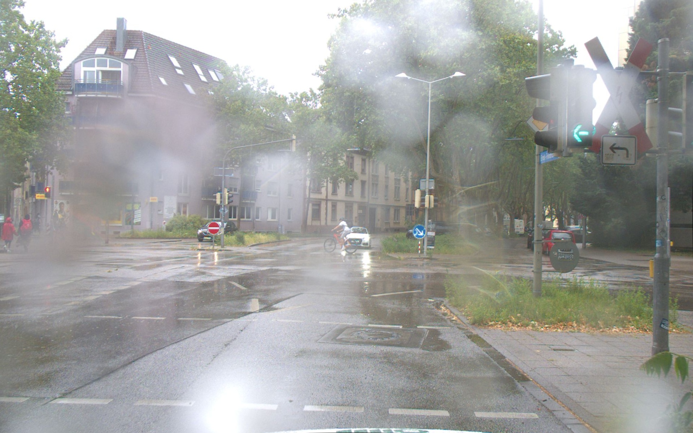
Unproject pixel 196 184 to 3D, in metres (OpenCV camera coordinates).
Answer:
(-15.23, -2.69, 56.87)

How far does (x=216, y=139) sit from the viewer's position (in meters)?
51.4

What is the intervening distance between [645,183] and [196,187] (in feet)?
130

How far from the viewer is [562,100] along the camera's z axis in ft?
21.7

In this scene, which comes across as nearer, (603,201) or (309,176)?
(603,201)

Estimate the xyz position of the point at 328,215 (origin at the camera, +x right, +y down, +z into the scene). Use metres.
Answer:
(-3.18, 0.30, 77.22)

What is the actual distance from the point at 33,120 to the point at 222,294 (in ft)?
57.7

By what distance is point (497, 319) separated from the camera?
28.9ft

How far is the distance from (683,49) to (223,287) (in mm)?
25340

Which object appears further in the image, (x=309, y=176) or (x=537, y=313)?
(x=309, y=176)

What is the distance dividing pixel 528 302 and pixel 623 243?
3869cm

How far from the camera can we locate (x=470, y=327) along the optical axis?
8.48 meters

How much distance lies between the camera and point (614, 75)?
21.3ft

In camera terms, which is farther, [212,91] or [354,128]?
[212,91]

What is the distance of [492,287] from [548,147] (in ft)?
14.2

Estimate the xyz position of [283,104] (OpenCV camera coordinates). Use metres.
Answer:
(-6.81, -10.29, 58.06)

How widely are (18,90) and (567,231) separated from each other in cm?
3745

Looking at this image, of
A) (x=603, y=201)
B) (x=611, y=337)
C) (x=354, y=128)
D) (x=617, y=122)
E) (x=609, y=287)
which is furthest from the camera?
(x=354, y=128)

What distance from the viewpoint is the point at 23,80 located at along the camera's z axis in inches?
1431

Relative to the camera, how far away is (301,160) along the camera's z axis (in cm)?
6279

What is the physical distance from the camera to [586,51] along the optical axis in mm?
6513

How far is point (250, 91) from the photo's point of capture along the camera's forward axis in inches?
2084

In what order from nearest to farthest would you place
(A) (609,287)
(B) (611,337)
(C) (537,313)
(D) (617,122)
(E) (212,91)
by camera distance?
(D) (617,122), (B) (611,337), (C) (537,313), (A) (609,287), (E) (212,91)
